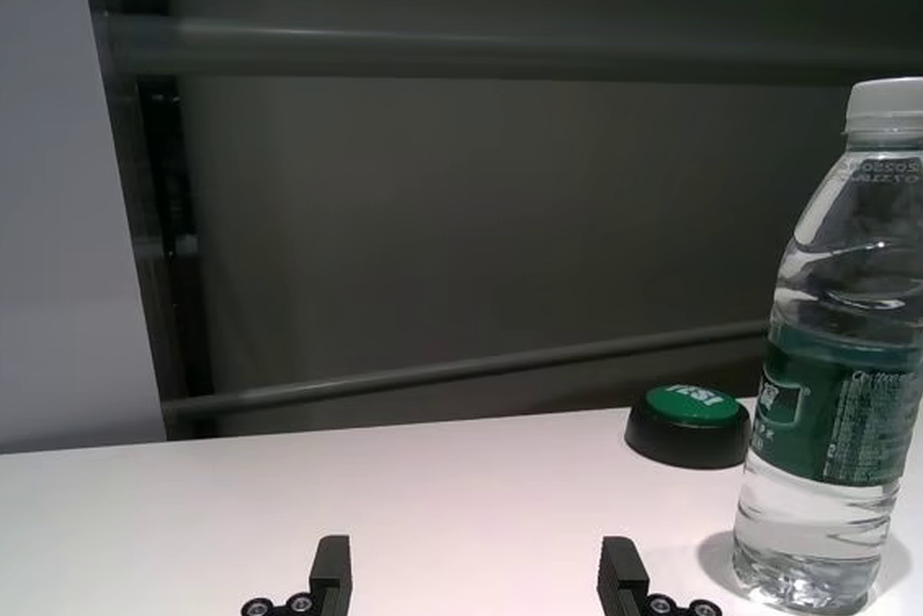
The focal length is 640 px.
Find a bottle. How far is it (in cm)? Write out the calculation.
Position in the image: (840, 366)
Edge pixels: (800, 613), (902, 79)
Size in pixels = √((902 − 800)² + (613 − 79)²) = 544 px
Physical size ≈ 22.8 cm
Depth = focal length × physical size ÷ size in pixels = 640 × 22.8 ÷ 544 = 26.8 cm
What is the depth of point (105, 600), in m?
0.31
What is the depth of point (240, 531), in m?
0.37
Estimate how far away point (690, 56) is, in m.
0.71
